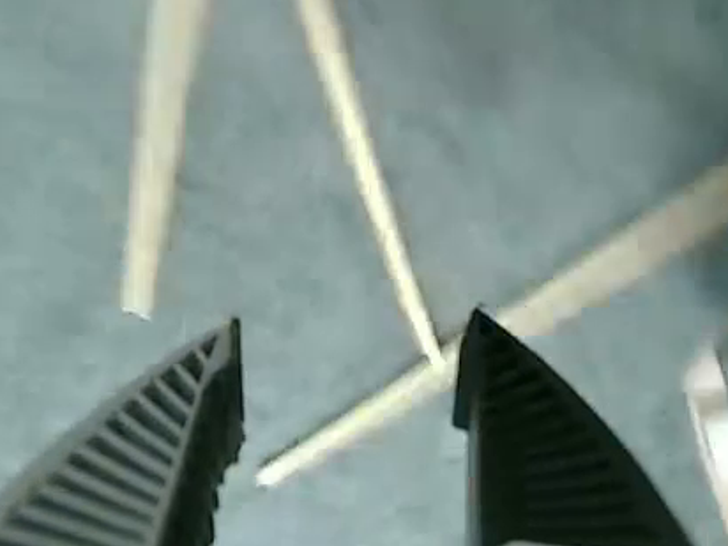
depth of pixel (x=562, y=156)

22.1 centimetres, roughly.

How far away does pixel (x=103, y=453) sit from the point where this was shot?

9.7 centimetres from the camera.

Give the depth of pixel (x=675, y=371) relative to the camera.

The depth is 24.1 centimetres.

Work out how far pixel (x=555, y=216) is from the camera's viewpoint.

It's about 22.6 centimetres away.

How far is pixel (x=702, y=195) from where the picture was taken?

About 22.3 centimetres from the camera.

